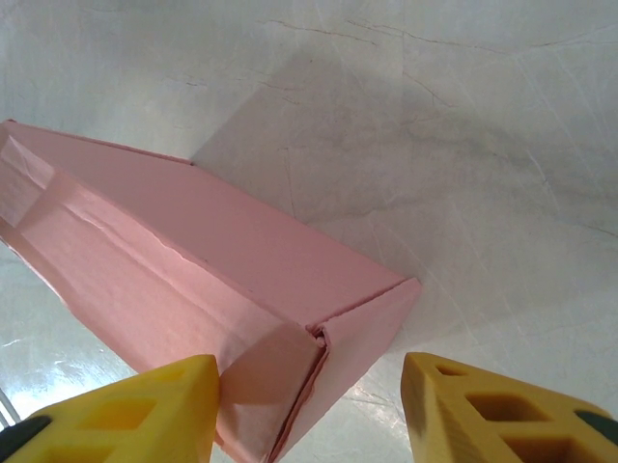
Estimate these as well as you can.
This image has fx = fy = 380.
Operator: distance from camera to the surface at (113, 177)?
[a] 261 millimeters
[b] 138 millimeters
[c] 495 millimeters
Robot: b
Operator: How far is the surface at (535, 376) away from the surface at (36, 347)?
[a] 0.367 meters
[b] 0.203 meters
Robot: a
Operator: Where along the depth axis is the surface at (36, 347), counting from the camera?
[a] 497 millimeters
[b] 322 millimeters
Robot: b
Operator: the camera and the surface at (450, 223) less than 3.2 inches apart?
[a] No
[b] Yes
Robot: a
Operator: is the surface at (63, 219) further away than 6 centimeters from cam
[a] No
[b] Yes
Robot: b
